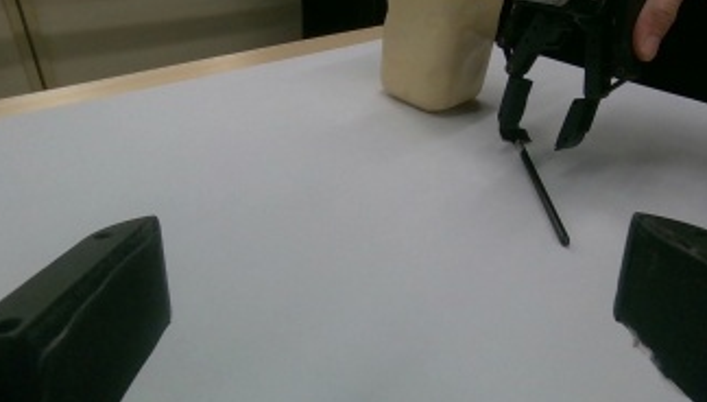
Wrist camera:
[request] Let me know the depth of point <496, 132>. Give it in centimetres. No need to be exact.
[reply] 42 centimetres.
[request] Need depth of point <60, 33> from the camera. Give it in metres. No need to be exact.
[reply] 1.30 metres.
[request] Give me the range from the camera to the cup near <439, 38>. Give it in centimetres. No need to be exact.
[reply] 40 centimetres.
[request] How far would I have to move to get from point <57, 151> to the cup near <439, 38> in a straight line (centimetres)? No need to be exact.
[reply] 31 centimetres.
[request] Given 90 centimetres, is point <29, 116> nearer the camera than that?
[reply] Yes.
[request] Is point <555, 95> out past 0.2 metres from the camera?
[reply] Yes.
